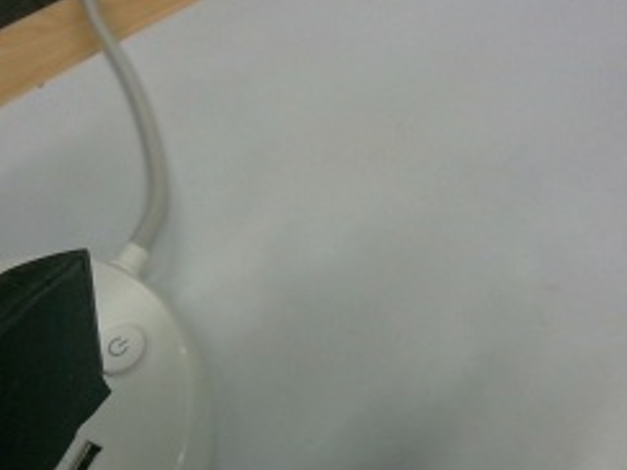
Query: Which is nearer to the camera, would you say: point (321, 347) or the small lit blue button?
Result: not in this picture
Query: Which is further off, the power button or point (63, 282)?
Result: power button
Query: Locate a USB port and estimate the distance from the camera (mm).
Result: (81, 468), 146 mm
